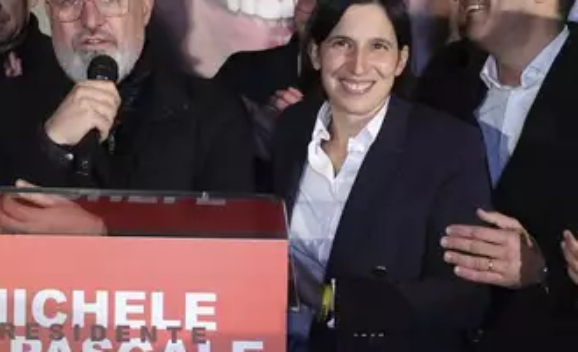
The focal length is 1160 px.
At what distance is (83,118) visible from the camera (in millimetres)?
2266

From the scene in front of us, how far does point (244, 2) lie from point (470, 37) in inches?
35.3

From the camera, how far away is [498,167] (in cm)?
288

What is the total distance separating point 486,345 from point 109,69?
43.4 inches

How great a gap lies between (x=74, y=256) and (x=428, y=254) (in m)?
1.20

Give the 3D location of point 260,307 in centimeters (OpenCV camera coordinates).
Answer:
(-3, 15, 138)

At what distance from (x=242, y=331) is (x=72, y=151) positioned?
1.01 meters

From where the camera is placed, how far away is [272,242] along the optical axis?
1358 mm

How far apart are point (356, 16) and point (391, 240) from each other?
53 centimetres

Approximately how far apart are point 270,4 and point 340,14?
111 cm

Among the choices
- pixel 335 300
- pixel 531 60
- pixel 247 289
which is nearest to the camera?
pixel 247 289

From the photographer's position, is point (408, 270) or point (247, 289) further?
point (408, 270)

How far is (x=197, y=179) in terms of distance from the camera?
104 inches

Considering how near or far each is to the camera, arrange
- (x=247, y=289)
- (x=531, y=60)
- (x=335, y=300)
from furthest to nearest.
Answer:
(x=531, y=60), (x=335, y=300), (x=247, y=289)

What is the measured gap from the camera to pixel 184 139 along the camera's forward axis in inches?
104

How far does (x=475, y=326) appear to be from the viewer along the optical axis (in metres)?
2.51

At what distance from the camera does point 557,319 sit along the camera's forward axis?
2.71m

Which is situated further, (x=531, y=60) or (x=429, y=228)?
(x=531, y=60)

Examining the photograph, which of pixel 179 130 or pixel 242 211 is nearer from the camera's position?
pixel 242 211

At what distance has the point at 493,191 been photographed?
9.26ft

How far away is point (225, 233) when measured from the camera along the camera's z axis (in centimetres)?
138

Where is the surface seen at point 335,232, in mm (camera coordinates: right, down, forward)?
(98, 118, 2458)

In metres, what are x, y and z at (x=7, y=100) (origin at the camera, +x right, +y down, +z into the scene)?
(-0.68, -0.18, 2.81)
